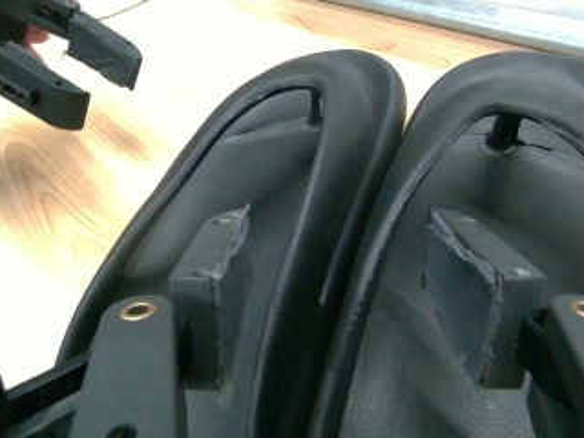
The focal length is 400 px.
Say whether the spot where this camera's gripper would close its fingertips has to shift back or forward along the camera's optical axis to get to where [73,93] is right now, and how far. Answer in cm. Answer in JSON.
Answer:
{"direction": "forward", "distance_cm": 6.4}

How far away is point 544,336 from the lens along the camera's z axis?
65mm

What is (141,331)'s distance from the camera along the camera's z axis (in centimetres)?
6.5

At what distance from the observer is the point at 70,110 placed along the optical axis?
0.599ft

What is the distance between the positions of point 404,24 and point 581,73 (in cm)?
14.6

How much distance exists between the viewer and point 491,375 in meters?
0.074

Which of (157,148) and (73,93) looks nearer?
(73,93)

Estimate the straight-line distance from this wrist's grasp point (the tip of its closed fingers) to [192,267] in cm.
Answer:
4.9

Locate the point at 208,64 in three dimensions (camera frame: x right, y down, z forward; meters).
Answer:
(-0.064, -0.119, 0.307)

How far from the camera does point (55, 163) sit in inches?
11.34

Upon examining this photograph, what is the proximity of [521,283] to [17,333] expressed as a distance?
0.234 m

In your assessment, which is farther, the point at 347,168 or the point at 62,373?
the point at 347,168

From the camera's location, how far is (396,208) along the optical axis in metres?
0.094

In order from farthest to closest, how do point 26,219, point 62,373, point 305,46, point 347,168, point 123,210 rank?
point 305,46 > point 26,219 > point 123,210 > point 347,168 > point 62,373

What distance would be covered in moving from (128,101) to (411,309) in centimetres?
26.5

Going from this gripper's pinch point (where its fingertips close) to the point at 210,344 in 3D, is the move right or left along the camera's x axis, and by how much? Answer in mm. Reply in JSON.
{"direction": "left", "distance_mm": 28}

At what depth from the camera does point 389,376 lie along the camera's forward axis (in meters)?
0.131

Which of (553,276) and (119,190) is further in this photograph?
(119,190)

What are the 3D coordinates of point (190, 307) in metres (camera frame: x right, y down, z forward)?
(-0.018, 0.016, 0.072)

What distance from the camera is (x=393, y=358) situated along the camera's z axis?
0.136 m

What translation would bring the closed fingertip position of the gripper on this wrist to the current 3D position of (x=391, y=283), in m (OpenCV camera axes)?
(0.027, 0.019, 0.044)

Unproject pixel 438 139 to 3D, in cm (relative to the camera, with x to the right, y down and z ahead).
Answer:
(4.1, -2.2, 10.9)

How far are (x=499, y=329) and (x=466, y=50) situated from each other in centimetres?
21.5

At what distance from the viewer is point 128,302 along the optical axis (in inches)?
2.85

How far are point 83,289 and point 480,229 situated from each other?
7.89 inches

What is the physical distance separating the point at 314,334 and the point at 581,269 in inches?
3.62

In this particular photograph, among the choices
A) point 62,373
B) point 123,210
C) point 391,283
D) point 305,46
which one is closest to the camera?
point 62,373
